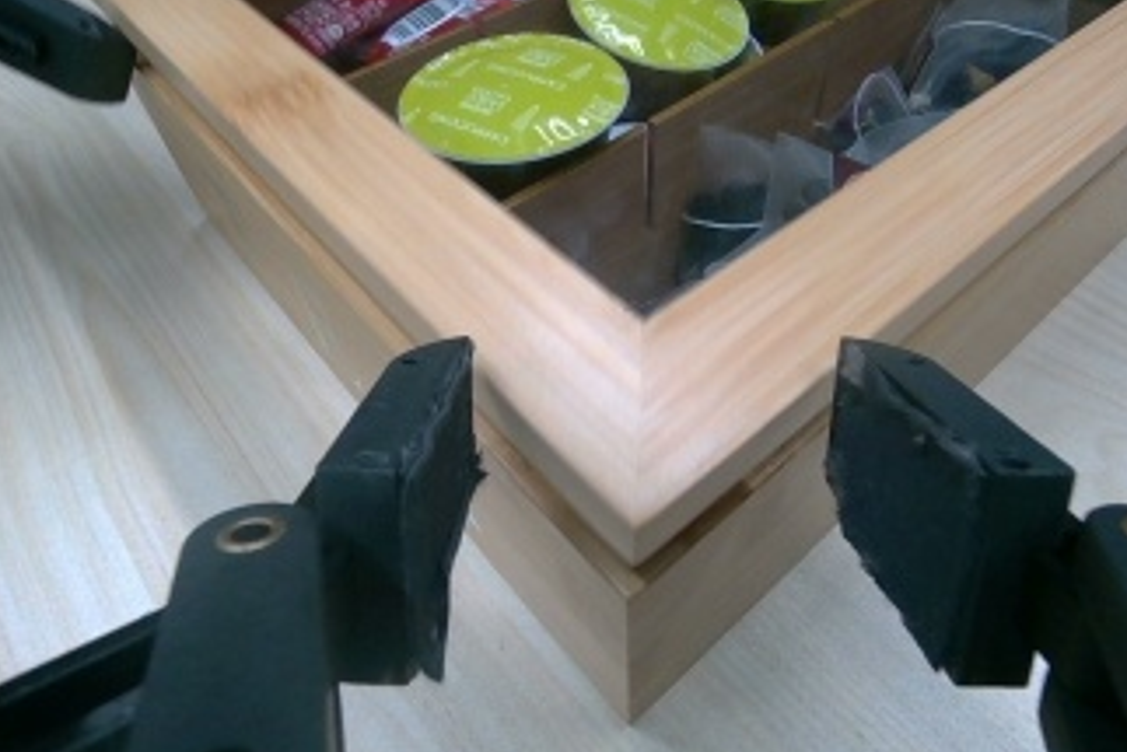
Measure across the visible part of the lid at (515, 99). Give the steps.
Actual span ≈ 5.2 cm
Edges: (400, 99), (624, 99)
Span in pixels = 624 − 400 = 224 px
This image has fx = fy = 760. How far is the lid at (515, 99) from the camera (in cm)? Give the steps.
Distance = focal length × actual span / span in pixels = 760 × 5.2 / 224 = 17.6 cm
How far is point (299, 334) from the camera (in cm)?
24.1
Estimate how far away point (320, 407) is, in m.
0.223
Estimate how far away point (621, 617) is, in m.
0.101
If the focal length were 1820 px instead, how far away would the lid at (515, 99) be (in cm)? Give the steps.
Distance = focal length × actual span / span in pixels = 1820 × 5.2 / 224 = 42.2 cm
